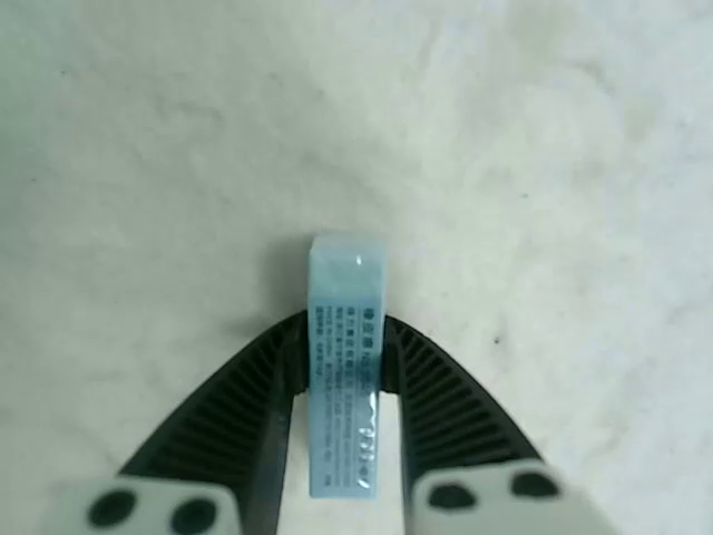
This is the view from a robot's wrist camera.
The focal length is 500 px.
Operator: How far off is the pale-blue eraser at [348, 369] from the point at [693, 350]?
Robot: They're about 0.106 m apart.
Operator: Which object has the greater depth, the pale-blue eraser at [348, 369] or the point at [8, 425]?
Robot: The point at [8, 425] lies farther out.
Operator: Find the distance between the point at [569, 33] and the camera.
Robot: The depth is 0.129 m.
Operator: Which one is more in the foreground, the point at [693, 350] or the point at [234, 468]?
Robot: The point at [234, 468], it seems.
